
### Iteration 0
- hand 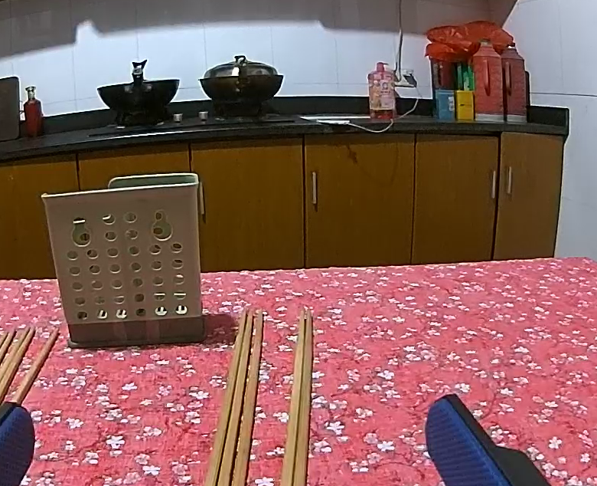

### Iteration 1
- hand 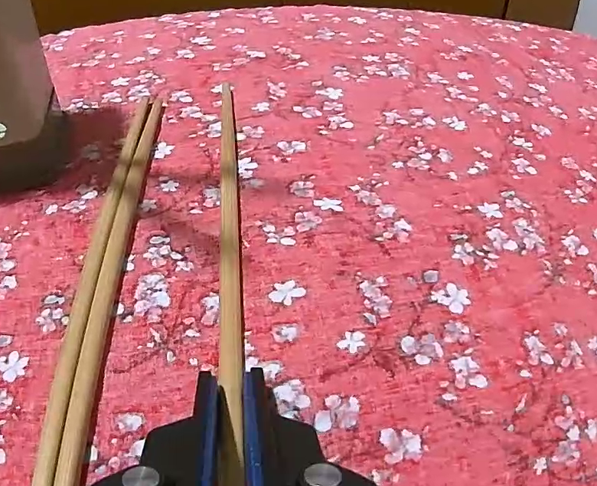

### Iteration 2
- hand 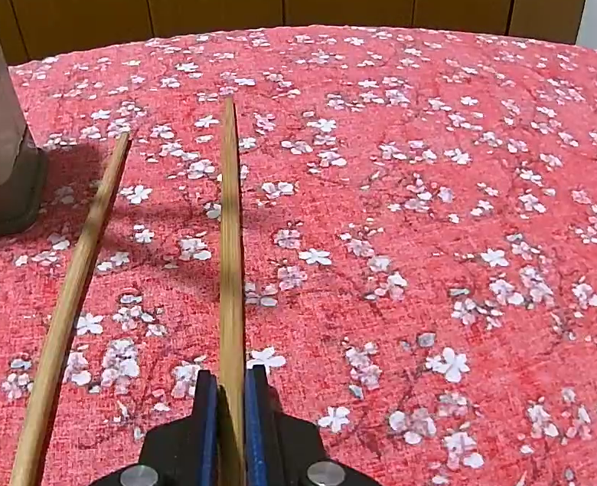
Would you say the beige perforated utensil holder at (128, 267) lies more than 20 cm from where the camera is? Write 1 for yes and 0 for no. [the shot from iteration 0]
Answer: 1
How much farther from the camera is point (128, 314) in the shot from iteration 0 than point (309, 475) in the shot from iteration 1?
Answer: 31.4 cm

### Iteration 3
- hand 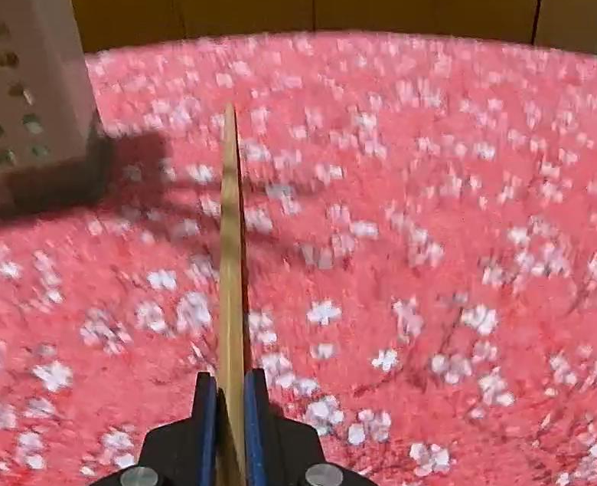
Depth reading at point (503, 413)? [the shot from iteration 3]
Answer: 12.9 cm

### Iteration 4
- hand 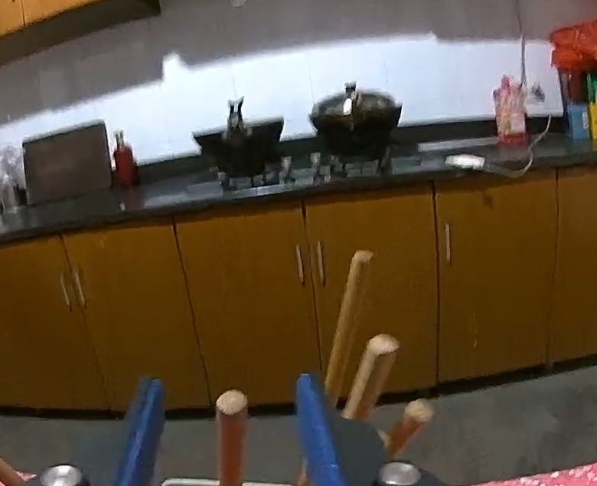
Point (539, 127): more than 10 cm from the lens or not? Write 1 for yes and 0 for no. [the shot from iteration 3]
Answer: 1
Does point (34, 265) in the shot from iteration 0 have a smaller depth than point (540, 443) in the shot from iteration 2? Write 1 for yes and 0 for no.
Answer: 0
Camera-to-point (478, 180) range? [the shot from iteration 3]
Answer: 21.2 cm
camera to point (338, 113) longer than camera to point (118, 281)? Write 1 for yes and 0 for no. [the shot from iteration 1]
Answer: 1
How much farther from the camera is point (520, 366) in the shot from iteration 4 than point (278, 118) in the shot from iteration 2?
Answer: 123.0 cm
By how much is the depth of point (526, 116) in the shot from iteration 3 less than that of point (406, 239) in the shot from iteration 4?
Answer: 107.5 cm
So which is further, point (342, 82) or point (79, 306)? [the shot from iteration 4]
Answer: Point (342, 82)
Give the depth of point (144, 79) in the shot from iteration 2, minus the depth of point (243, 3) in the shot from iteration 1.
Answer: -98.4 cm
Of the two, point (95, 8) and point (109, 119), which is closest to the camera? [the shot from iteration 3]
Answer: Point (109, 119)
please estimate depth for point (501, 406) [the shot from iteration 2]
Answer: 12.5 cm
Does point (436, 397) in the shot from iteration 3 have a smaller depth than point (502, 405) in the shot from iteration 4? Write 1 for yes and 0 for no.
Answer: 1
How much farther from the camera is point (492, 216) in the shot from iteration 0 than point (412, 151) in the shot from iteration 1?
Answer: 158.1 cm
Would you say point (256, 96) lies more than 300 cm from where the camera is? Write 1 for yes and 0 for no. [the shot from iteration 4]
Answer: 0
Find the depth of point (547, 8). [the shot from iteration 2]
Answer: 137.4 cm
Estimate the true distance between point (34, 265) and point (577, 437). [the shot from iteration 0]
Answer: 163.3 cm
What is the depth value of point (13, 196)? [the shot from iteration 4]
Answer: 179.9 cm
